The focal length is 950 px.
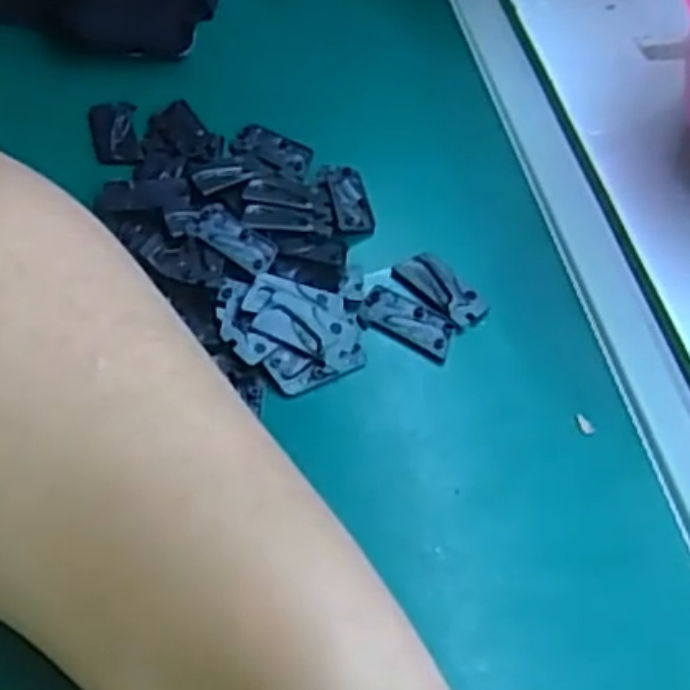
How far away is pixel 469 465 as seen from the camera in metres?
0.32

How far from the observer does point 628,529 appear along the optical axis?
31.1 centimetres

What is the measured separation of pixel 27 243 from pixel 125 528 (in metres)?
0.08

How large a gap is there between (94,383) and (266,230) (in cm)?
13.4

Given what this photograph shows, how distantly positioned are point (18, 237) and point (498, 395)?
0.17m

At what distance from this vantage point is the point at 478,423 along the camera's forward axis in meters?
0.33

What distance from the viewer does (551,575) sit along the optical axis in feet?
0.99

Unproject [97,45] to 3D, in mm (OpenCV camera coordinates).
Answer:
(-106, -128, 387)

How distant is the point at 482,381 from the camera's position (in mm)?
335

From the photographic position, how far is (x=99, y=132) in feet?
1.21

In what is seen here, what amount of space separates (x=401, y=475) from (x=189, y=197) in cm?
12.7

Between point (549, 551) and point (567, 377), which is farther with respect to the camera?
point (567, 377)

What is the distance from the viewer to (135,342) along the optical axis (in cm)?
23.6

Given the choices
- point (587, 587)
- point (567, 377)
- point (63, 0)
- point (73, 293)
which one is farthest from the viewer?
point (63, 0)

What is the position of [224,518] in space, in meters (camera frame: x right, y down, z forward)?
(-0.027, 0.037, 0.211)

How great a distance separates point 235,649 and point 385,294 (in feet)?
0.56

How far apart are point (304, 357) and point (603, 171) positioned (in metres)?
0.16

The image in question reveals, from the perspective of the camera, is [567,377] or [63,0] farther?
[63,0]

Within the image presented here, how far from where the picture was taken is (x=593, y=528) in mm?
311

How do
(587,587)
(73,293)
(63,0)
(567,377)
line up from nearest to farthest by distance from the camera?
(73,293)
(587,587)
(567,377)
(63,0)

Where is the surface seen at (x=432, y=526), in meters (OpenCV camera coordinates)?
(0.026, 0.054, 0.304)

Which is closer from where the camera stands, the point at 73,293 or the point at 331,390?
the point at 73,293

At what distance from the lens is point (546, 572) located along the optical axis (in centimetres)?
30.2
